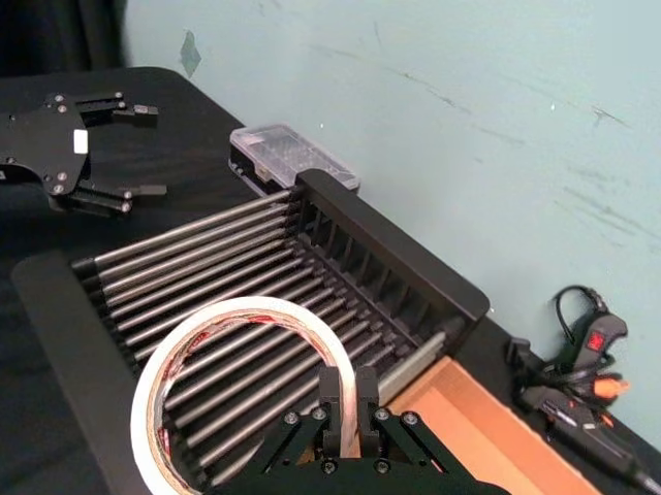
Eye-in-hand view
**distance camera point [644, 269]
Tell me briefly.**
Looks like 302 millimeters.

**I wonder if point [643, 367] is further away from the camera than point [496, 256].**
No

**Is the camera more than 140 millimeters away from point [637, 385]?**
Yes

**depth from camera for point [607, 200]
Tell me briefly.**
304 millimeters, roughly.

